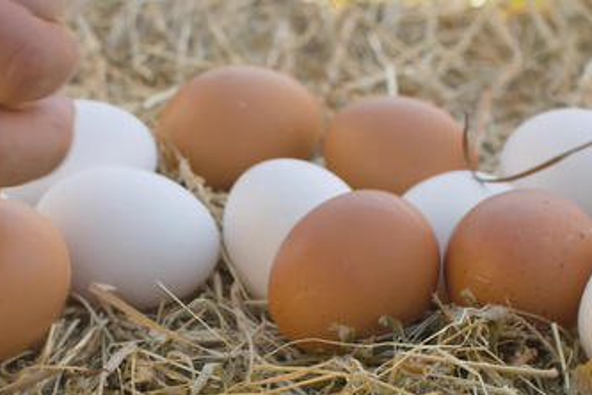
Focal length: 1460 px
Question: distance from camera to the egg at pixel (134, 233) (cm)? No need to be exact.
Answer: The egg at pixel (134, 233) sits about 43 cm away.

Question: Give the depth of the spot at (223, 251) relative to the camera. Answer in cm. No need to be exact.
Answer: 45 cm from the camera.

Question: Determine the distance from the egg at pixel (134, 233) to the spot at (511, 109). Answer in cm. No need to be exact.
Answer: Just about 22 cm.

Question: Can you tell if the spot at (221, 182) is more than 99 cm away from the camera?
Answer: No

